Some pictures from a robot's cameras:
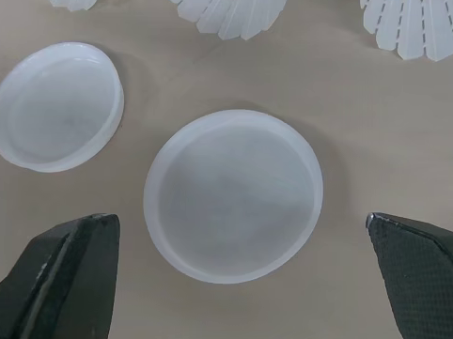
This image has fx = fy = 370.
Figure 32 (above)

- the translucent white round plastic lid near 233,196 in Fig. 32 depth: 0.127m
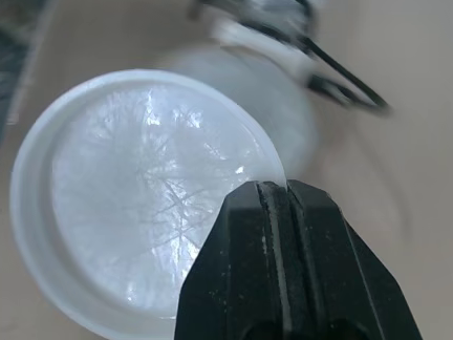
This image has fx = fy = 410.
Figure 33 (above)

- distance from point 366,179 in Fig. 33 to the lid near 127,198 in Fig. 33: 0.247m
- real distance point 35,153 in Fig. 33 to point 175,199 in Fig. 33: 0.038m
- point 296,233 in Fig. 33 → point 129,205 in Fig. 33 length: 0.057m
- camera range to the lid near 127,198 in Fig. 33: 0.113m
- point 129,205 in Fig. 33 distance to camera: 0.113m
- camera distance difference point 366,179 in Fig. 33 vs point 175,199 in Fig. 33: 0.206m
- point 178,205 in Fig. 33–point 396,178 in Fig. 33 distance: 0.258m
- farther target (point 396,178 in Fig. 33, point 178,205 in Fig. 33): point 396,178 in Fig. 33
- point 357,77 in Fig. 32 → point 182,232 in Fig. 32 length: 0.084m
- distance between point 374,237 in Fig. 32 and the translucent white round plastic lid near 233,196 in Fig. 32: 0.048m
